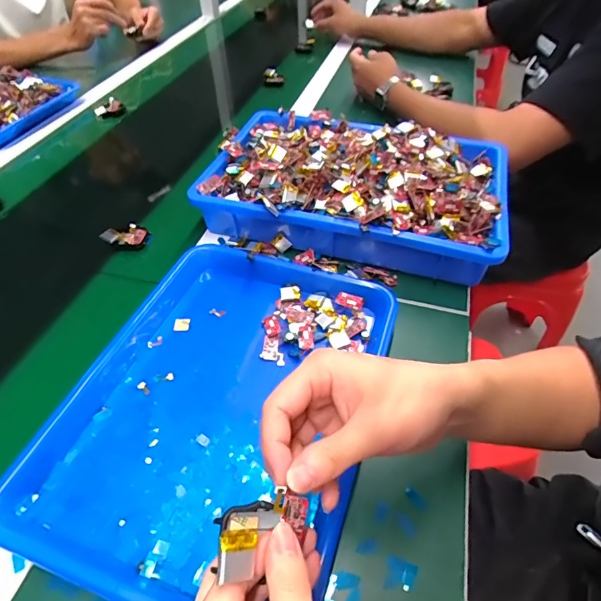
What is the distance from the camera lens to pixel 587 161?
655 millimetres

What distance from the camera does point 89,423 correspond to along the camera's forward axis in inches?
14.53

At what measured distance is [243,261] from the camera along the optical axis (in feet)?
1.573

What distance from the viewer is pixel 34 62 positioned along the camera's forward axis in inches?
37.79

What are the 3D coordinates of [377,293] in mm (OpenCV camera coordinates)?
(83, -8, 448)

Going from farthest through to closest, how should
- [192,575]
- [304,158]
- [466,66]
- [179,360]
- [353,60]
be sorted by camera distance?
[466,66], [353,60], [304,158], [179,360], [192,575]

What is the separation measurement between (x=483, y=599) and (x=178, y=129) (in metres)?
1.349

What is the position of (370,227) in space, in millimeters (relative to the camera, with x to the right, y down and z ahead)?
(76, -79, 452)

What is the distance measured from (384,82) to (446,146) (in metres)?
0.241

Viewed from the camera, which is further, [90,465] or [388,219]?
[388,219]

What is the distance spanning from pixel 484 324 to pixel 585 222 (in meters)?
0.577

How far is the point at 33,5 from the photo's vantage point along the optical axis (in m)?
1.025

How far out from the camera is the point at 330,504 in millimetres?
244

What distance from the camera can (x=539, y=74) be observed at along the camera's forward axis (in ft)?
2.601

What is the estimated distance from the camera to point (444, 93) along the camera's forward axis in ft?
2.670

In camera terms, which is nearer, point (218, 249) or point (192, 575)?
point (192, 575)

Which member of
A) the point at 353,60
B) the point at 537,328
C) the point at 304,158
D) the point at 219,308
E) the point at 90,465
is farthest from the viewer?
the point at 537,328

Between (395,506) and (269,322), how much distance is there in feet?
0.680

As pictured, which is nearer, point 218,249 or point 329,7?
point 218,249

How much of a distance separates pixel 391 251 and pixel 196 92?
1096mm

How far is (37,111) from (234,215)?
0.520m

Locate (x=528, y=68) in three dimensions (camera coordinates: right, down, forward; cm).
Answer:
(44.7, -45.4, 81.7)

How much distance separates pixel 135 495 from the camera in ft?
1.068
